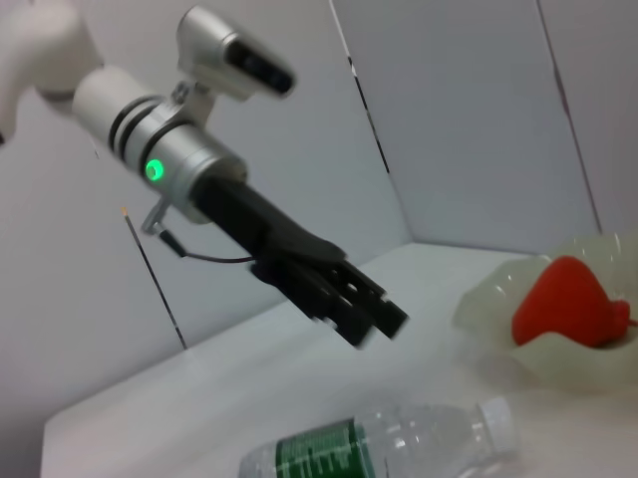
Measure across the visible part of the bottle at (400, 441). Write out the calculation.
Real span ≈ 17.1 cm
Endpoints: (250, 451), (514, 435)
Span in pixels = √((514 - 250)² + (451 - 435)²) = 264 px
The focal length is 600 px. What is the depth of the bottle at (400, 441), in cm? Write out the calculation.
Depth = focal length × real span / span in pixels = 600 × 17.1 / 264 = 38.9 cm
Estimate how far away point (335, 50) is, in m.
0.931
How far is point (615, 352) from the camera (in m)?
0.397
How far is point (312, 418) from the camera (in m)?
0.544
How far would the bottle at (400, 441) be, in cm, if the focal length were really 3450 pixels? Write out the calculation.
Depth = focal length × real span / span in pixels = 3450 × 17.1 / 264 = 223.5 cm
